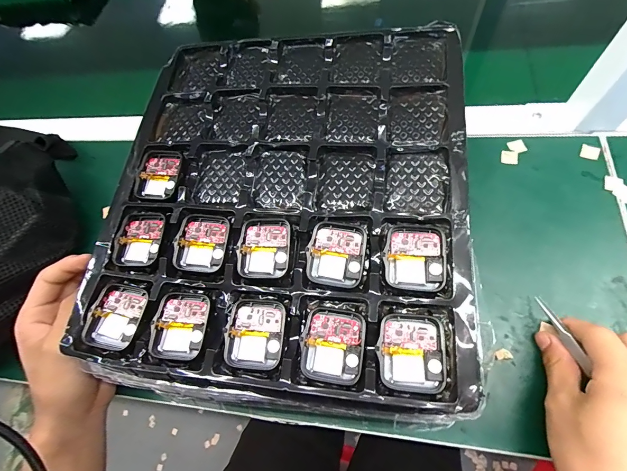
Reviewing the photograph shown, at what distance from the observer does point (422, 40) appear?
0.274 m

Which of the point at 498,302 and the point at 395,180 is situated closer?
the point at 395,180

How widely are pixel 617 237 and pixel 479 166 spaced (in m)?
0.135

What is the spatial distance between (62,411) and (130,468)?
34.07 inches

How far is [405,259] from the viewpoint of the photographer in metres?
0.209

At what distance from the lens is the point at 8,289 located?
0.998 feet

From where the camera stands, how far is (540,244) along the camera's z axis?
0.995 ft

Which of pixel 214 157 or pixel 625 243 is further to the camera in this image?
pixel 625 243

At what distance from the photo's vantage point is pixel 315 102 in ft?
0.865

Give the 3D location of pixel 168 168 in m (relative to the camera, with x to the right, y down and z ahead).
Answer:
(-0.119, -0.055, 0.263)

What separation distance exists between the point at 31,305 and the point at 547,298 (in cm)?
43.9

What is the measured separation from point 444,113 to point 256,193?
0.514 feet

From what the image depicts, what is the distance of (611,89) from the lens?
288 mm

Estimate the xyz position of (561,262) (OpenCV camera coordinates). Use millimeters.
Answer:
(227, 25, 294)

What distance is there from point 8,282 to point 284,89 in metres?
0.315

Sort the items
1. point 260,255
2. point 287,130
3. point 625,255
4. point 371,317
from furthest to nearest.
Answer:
point 625,255 → point 287,130 → point 260,255 → point 371,317

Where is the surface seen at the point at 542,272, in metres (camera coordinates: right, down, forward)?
(0.210, 0.034, 0.294)

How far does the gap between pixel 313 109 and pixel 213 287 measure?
162 millimetres

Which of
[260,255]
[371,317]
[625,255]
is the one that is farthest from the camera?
[625,255]

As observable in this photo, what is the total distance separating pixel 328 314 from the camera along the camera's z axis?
204 millimetres

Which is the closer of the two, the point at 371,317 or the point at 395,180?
the point at 371,317

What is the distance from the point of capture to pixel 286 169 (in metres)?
0.248

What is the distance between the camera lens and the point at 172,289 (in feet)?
0.734
